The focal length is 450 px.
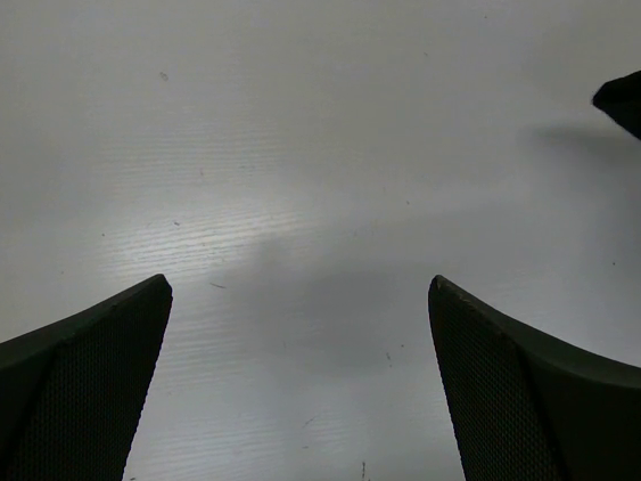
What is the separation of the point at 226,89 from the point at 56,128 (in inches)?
5.24

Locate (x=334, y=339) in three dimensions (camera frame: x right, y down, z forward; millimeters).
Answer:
(11, 78, 357)

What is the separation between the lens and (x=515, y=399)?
3.32 inches

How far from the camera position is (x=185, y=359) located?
0.342 metres

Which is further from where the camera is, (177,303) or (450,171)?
(450,171)

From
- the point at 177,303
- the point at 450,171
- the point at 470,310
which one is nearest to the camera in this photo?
the point at 470,310

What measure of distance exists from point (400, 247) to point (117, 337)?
28.2 cm

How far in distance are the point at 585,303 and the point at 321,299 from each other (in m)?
0.229

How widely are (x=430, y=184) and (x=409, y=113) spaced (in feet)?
0.202

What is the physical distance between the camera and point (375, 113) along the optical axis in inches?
14.48

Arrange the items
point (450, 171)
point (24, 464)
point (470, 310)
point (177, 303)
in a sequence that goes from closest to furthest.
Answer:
point (24, 464)
point (470, 310)
point (177, 303)
point (450, 171)

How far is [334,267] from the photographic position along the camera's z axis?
0.359m

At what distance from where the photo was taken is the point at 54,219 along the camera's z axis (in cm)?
33.4

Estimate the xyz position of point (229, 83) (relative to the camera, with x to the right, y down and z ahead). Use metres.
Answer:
(-0.073, -0.125, 0.354)

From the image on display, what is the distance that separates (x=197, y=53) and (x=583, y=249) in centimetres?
36.3

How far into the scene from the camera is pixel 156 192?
34.4cm

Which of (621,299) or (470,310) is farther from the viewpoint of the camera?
(621,299)

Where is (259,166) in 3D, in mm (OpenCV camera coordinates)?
(-49, -58, 355)

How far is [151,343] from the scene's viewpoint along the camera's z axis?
133 mm

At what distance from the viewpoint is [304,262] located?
14.03 inches

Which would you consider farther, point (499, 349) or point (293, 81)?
point (293, 81)

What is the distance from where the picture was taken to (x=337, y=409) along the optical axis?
35.6 centimetres

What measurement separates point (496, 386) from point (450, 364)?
0.103ft
